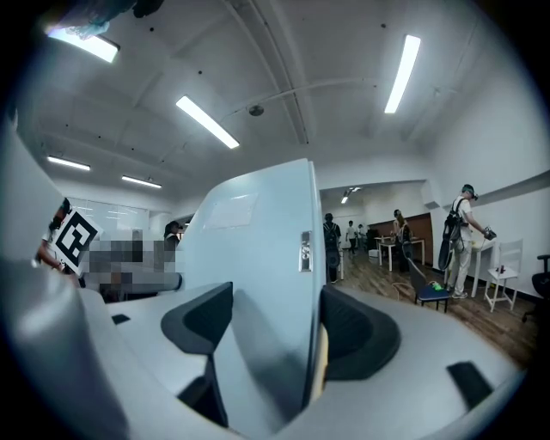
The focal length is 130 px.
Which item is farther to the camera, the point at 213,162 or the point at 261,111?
the point at 213,162

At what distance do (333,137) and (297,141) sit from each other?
2.988 ft

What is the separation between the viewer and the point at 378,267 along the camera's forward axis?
131.55 inches

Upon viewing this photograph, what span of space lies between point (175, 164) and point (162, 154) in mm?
620

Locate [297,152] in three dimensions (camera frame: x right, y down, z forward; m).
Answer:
(0.534, -1.727, 3.020)

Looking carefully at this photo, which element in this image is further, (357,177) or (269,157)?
(269,157)

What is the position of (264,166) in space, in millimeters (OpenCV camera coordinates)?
(-332, -1464, 3301)

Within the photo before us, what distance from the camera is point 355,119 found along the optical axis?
2119 mm

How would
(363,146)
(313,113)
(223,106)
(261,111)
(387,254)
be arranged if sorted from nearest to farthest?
(261,111), (223,106), (313,113), (363,146), (387,254)

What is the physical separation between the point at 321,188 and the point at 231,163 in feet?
9.09

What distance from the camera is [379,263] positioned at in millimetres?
3744

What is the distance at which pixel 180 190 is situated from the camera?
4.53 metres

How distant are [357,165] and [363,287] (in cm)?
270.7

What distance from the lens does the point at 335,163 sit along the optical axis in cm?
269.3

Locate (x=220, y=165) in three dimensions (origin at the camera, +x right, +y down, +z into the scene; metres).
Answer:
(-1.829, -1.805, 3.824)

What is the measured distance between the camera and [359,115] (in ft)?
6.57

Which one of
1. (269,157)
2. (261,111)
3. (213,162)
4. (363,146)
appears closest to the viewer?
(261,111)

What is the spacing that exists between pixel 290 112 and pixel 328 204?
16.878ft

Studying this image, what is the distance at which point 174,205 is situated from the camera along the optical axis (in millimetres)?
4623

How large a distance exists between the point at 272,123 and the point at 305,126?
0.73m

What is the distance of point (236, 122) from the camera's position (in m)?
2.38

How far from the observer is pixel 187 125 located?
2.21 m

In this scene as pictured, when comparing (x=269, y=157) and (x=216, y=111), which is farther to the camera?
(x=269, y=157)
